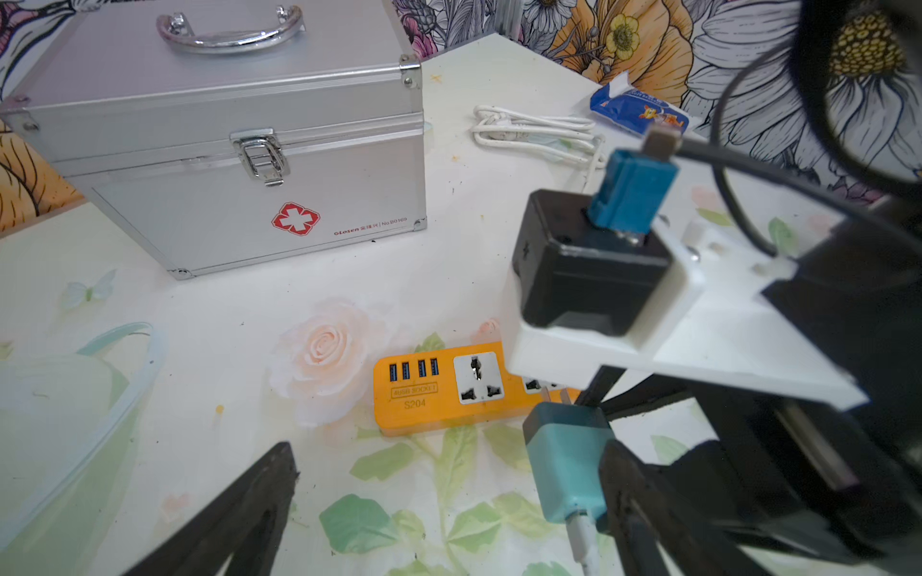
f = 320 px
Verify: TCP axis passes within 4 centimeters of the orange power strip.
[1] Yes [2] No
[2] No

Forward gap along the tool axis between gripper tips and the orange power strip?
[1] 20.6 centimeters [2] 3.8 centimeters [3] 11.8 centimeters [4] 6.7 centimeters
[3] 11.8 centimeters

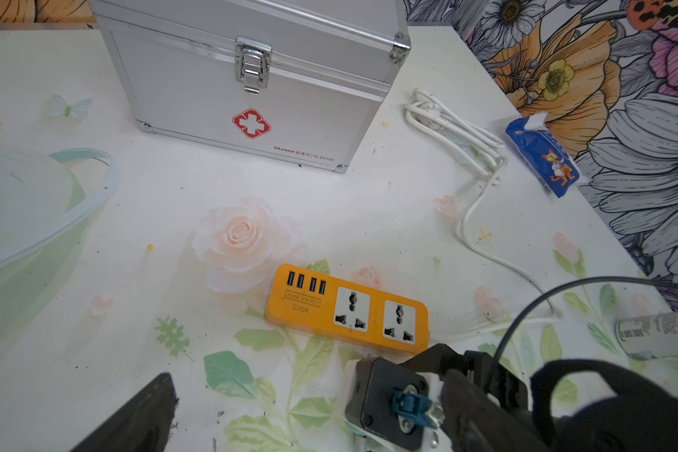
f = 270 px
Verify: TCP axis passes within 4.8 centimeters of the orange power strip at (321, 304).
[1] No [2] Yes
[1] No

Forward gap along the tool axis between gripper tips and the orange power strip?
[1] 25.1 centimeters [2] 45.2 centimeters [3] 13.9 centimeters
[3] 13.9 centimeters

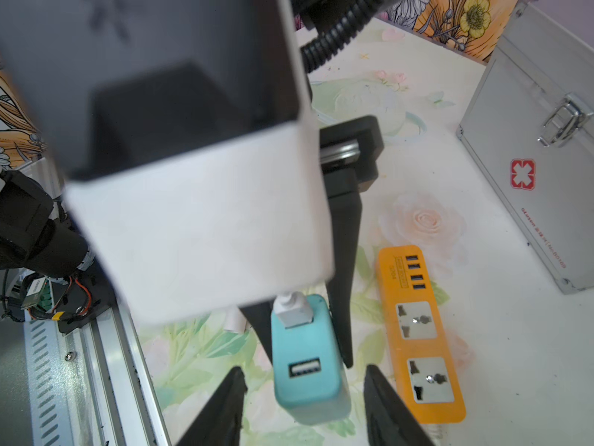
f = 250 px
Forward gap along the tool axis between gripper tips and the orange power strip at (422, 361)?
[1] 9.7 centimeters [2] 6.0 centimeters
[1] 9.7 centimeters

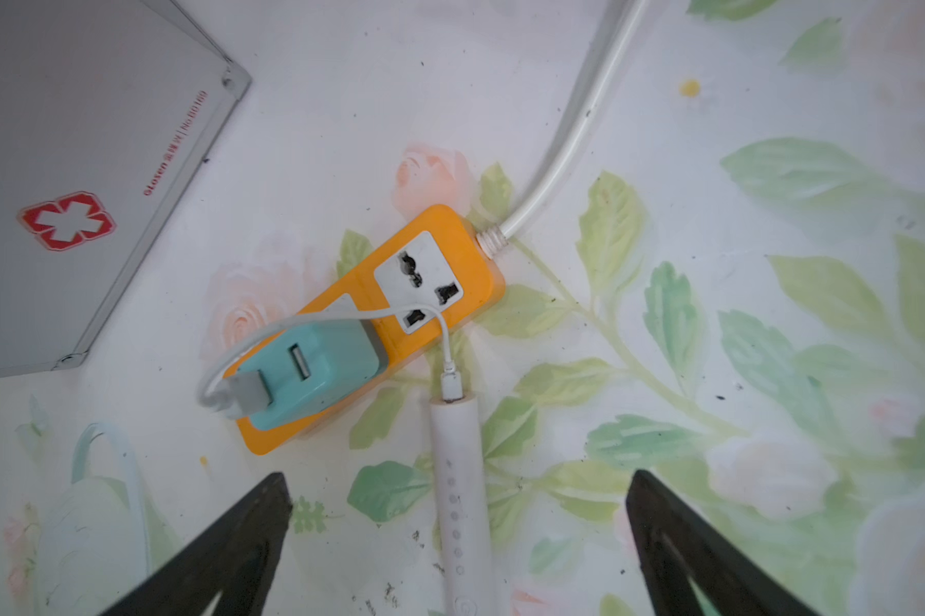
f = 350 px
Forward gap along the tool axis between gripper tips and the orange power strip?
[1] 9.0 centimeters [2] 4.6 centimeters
[1] 9.0 centimeters

